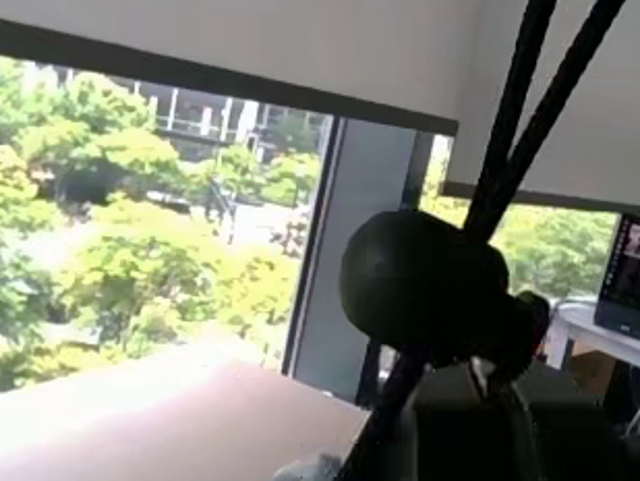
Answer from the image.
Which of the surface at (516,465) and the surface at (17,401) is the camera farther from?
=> The surface at (17,401)
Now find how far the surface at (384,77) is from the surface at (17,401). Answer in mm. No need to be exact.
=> ~519 mm
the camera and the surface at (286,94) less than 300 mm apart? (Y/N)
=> N
